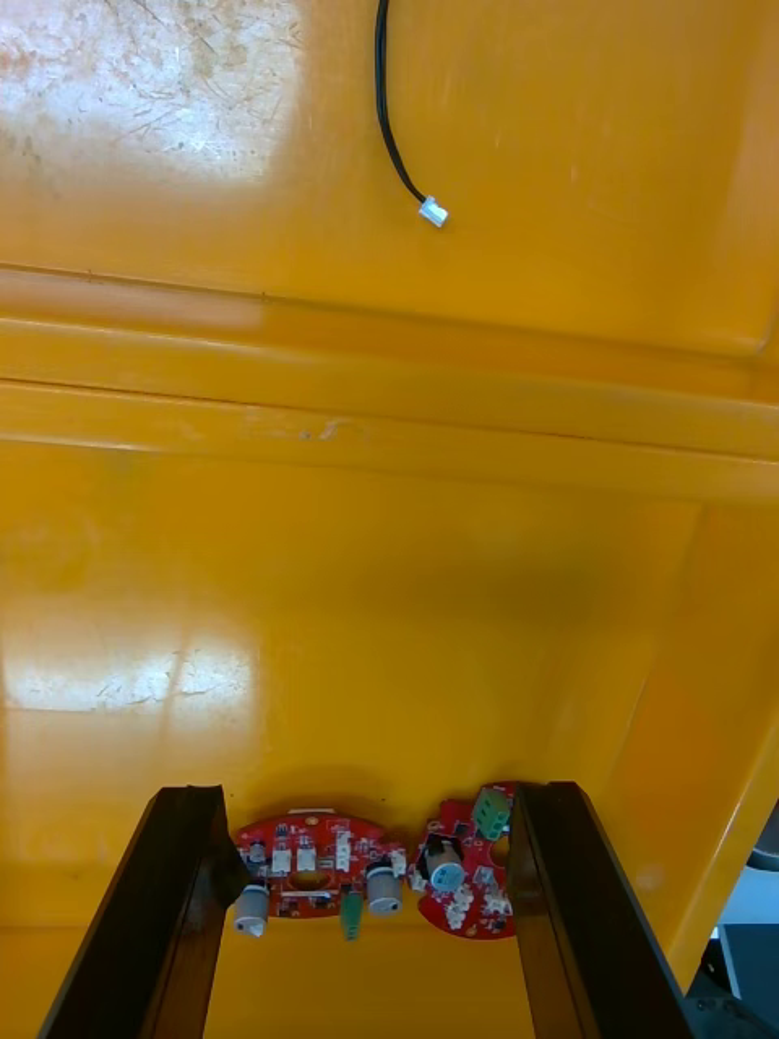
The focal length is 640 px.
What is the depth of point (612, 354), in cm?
21.0
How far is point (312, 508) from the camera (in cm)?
23.6
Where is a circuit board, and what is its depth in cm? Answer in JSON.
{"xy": [304, 864], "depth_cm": 27.7}
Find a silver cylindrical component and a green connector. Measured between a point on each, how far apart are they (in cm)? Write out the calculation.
Silver cylindrical component: pixel (252, 906), depth ≈ 28.5 cm
Green connector: pixel (490, 814), depth ≈ 28.9 cm
Gap in the image plane ≈ 11.5 cm
Depth gap = 28.9 - 28.5 = 0.4 cm
Distance = √(gap in the image plane² + depth gap²) = √(11.5² + 0.4²) = 11.5 cm
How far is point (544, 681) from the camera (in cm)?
27.7
